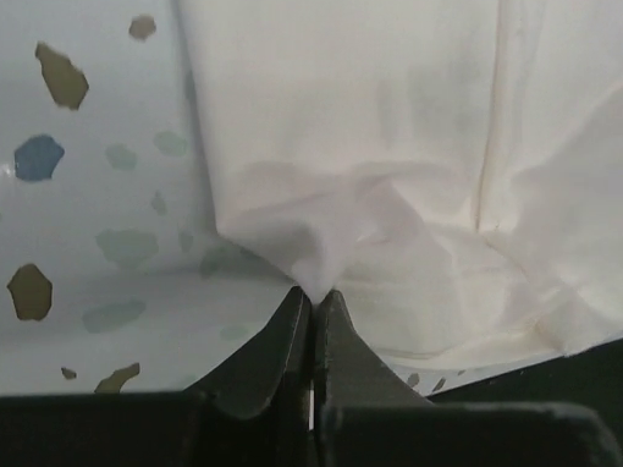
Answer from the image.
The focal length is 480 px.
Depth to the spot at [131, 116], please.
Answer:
15.6 cm
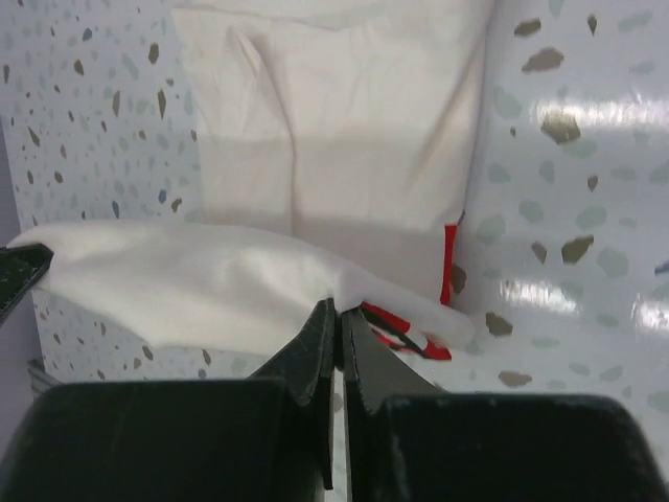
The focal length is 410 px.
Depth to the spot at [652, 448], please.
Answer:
24.2 cm
